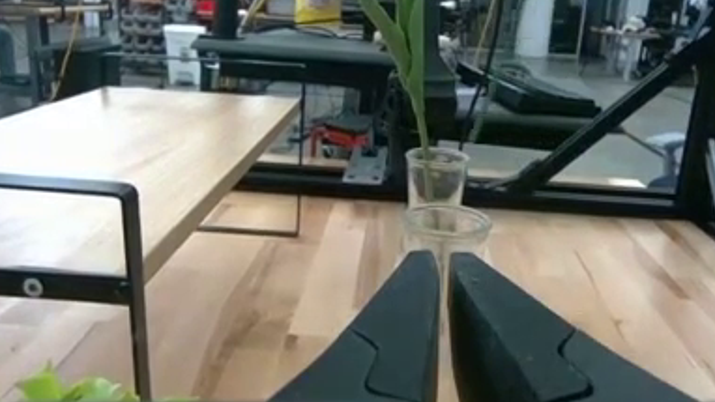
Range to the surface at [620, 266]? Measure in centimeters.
That's 65.0 centimeters.
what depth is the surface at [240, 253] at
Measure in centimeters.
61.9 centimeters from the camera.
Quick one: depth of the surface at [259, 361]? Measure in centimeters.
Roughly 44.4 centimeters.
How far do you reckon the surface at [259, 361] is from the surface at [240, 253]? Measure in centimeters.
Close to 19.2 centimeters.
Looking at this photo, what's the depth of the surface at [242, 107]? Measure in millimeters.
About 578 millimeters.
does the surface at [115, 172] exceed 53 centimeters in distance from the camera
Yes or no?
no
